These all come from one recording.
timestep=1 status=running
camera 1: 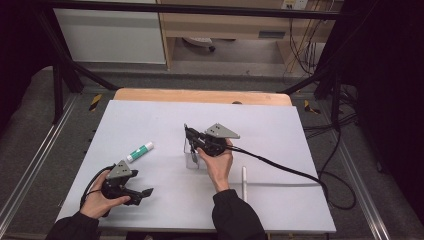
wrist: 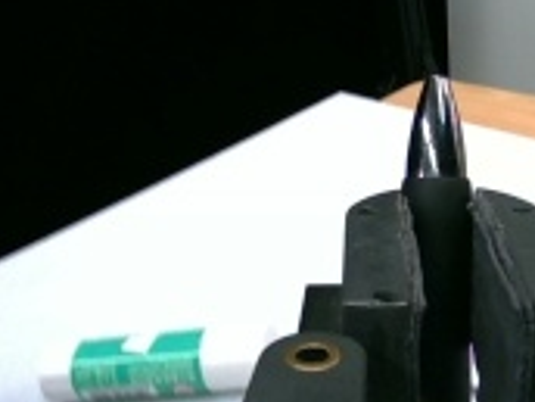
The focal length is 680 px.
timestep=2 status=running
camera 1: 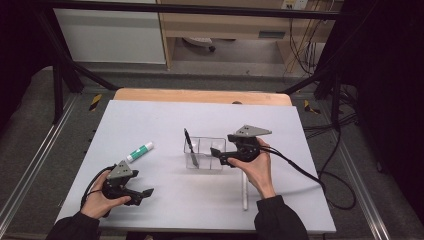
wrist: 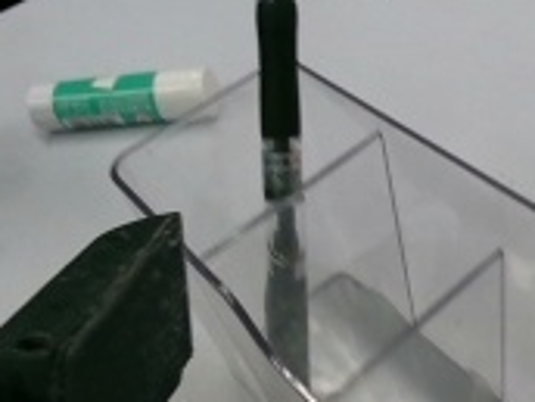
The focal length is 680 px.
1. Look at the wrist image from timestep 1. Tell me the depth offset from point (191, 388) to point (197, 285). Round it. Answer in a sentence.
The additional distance from the camera to point (197, 285), beyond point (191, 388), is 9 cm.
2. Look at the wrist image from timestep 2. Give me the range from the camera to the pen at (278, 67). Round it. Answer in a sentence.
The scene depth at the pen at (278, 67) is 19 cm.
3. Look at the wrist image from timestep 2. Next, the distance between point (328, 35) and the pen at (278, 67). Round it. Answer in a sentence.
As the crow flies, point (328, 35) to the pen at (278, 67) is 21 cm.
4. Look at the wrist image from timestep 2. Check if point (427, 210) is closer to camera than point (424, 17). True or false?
True.
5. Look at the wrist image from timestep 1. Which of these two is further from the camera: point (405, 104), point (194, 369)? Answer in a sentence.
Ranking point (405, 104) and point (194, 369) by depth, the farther comes out as point (405, 104).
